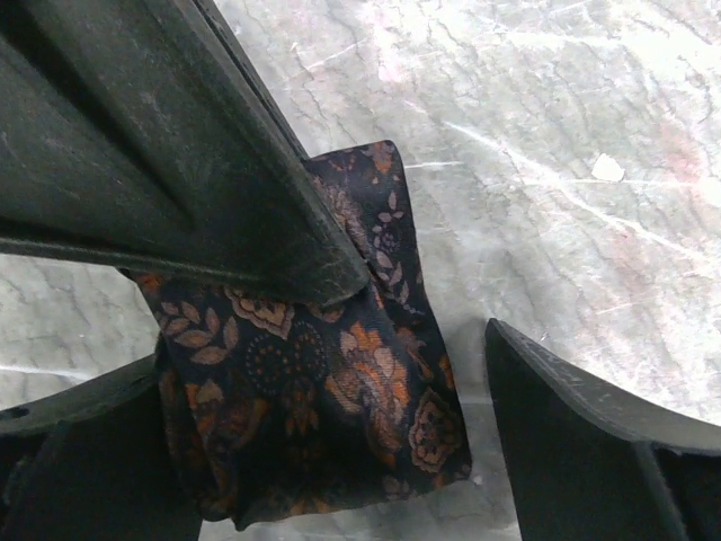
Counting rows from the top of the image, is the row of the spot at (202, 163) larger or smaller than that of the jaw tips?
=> smaller
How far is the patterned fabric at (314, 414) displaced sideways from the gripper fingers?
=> left: 0.8 centimetres
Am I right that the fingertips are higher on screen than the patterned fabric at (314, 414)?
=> yes
